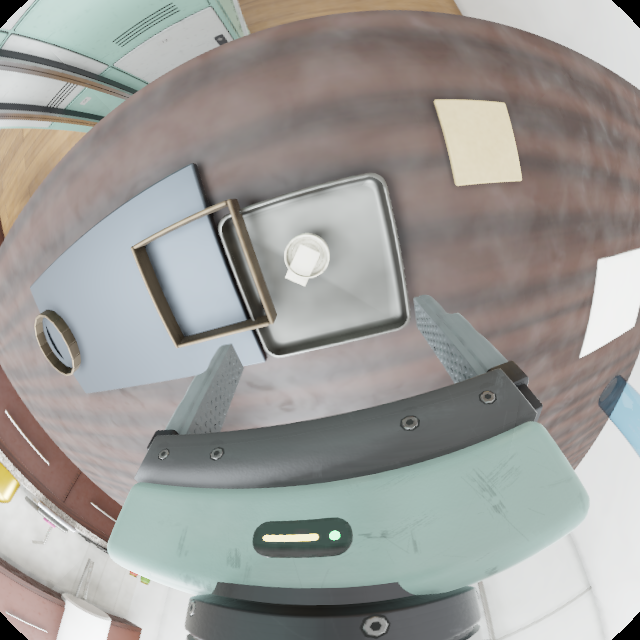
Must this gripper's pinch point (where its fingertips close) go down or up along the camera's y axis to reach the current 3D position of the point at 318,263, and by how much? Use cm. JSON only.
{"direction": "up", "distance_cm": 4.4}

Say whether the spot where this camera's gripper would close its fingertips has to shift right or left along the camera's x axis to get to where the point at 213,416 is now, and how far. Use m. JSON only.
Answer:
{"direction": "left", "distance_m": 0.053}

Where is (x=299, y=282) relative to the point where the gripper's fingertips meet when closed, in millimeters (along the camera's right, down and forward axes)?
(-15, -33, 11)

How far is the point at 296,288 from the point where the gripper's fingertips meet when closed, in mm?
46

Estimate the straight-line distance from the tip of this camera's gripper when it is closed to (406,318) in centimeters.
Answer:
6.6

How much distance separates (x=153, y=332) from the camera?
19.4cm

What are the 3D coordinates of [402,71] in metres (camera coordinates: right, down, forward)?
(0.056, -0.168, 0.113)

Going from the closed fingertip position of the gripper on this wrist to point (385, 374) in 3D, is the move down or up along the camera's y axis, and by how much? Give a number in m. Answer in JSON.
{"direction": "down", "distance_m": 0.038}

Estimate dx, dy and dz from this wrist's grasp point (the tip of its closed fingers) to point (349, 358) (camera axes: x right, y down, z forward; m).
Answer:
(0.022, 0.022, 0.058)

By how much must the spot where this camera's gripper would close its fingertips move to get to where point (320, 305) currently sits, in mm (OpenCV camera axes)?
(-2, -20, 34)

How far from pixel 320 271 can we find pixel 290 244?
0.025 metres

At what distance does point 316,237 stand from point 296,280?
0.100ft

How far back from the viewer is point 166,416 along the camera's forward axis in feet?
0.828

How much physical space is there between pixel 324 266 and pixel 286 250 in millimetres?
25

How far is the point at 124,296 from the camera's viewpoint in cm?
17.9

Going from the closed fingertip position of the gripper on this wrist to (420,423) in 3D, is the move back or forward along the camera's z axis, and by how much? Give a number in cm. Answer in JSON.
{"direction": "back", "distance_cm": 9.9}

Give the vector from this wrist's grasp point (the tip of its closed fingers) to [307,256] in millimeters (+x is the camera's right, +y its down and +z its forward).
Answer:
(-10, -48, 4)

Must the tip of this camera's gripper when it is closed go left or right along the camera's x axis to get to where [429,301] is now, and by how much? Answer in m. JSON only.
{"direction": "right", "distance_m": 0.056}

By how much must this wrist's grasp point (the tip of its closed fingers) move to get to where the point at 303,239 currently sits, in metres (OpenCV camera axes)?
(-0.012, -0.058, 0.001)

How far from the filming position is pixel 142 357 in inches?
8.12
